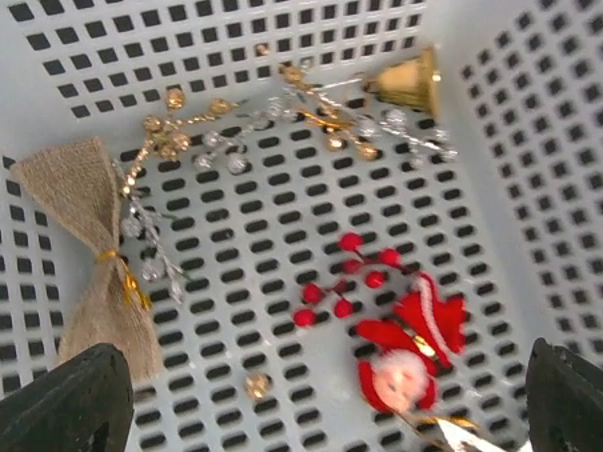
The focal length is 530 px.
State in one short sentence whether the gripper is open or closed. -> The gripper is open.
Question for the scene: gripper goes 3 inches ahead in its facing direction — is the burlap bow @ 127,324 still beyond it? -> Yes
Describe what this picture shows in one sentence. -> Small festive decorations, including a burlap bow, a gold bell, red berries and gold and silver berry sprigs, lie in a light-coloured basket with slotted holes, with dark gripper fingers at the lower corners.
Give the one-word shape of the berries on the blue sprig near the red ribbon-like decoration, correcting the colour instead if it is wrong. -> Red
How far are the pincers' tips from the gold bell @ 408,79? Tell me briefly. -> Estimated at 6.9 inches.
The basket @ 594,163: still ahead of the fingertips after they advance 3 inches in the direction they face? -> Yes
